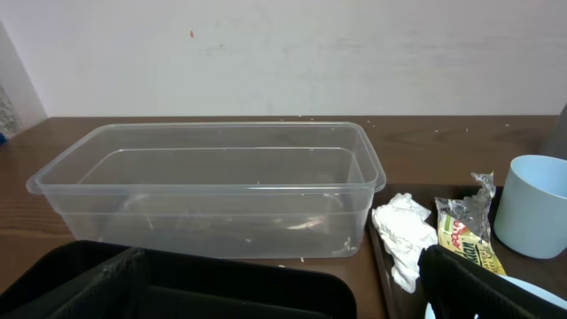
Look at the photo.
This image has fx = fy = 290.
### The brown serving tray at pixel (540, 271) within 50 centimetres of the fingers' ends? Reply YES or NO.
YES

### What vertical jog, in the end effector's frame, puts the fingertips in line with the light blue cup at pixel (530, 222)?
down 9.8 centimetres

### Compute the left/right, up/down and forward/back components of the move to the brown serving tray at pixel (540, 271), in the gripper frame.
right 24.6 centimetres, then down 14.5 centimetres, then forward 12.9 centimetres

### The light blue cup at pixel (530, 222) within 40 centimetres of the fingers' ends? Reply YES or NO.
YES

